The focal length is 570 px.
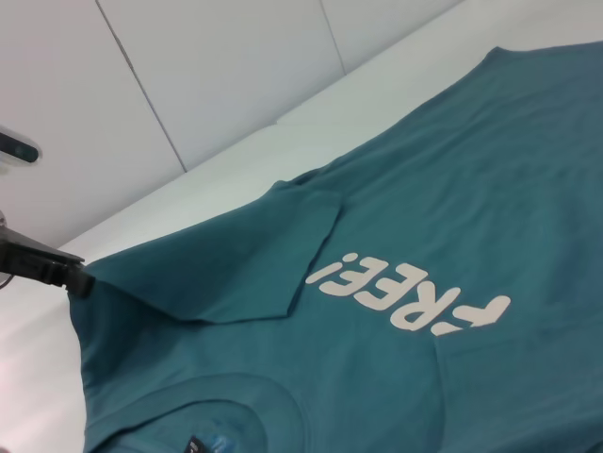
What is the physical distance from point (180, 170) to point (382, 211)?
1.630 ft

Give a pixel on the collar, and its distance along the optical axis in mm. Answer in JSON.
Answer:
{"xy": [224, 388], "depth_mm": 390}

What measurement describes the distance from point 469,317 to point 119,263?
0.915ft

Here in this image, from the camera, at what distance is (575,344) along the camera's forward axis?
31.6 centimetres

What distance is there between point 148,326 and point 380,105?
1.666 ft

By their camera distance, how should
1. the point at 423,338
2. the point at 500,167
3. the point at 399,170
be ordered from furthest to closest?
the point at 399,170
the point at 500,167
the point at 423,338

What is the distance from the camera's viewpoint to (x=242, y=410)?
0.367 metres

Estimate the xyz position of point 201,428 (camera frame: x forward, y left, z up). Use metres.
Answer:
(0.366, 0.068, -0.128)

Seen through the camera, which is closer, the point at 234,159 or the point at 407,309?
the point at 407,309

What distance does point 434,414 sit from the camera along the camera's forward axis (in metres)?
0.310

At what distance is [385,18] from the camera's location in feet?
3.710

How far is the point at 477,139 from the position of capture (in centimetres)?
60.0

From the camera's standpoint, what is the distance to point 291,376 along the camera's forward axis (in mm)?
378

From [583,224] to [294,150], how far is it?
0.477 m

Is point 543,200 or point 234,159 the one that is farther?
point 234,159

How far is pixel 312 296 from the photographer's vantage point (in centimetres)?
45.2

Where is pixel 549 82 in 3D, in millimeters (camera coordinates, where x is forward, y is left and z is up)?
(649, -273, 164)

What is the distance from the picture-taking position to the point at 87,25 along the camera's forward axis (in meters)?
0.826
